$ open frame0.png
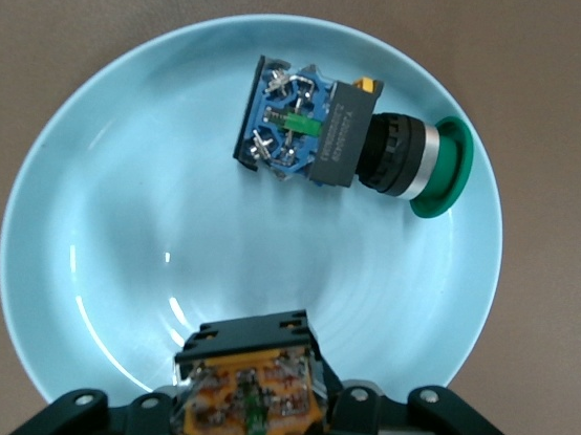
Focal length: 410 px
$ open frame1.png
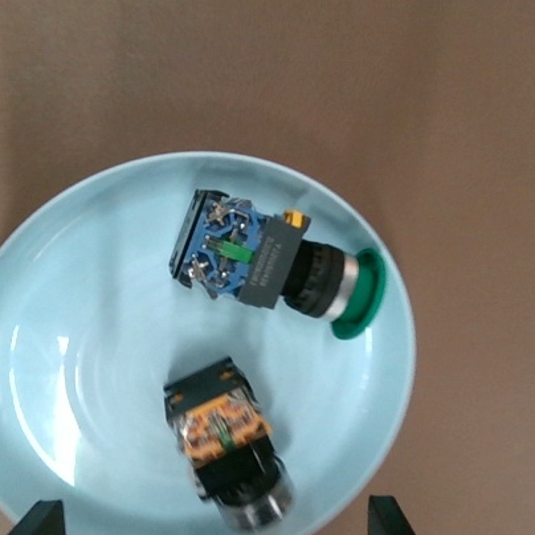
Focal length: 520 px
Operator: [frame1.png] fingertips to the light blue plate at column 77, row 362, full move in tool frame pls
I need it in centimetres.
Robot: Roughly 6.1 cm to the left, 3.9 cm up and 4.9 cm forward.
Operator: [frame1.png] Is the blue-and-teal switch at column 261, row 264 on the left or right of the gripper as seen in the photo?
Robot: It's right for the blue-and-teal switch at column 261, row 264.
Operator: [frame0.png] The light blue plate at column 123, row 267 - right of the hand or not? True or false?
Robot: false
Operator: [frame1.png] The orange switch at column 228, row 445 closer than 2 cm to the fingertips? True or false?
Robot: false
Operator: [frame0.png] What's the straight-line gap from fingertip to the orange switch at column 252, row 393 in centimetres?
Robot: Estimated at 7.1 cm.
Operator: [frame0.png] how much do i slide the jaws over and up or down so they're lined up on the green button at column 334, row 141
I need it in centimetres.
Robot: 2.0 cm to the right and 8.7 cm up.
